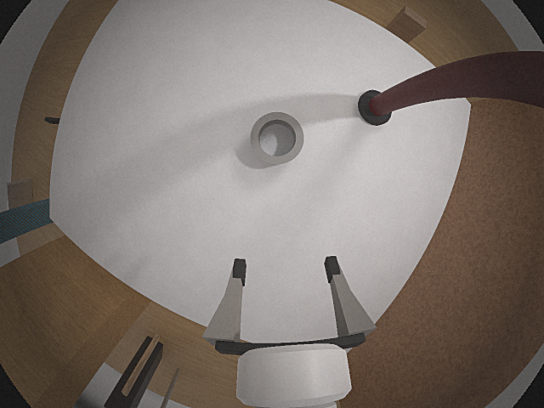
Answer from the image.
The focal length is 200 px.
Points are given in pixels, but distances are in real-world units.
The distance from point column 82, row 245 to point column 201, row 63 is 77.2 centimeters.
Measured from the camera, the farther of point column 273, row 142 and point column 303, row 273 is point column 303, row 273.
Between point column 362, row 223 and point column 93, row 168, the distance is 81.7 centimeters.
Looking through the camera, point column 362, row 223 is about 46.2 centimeters away.
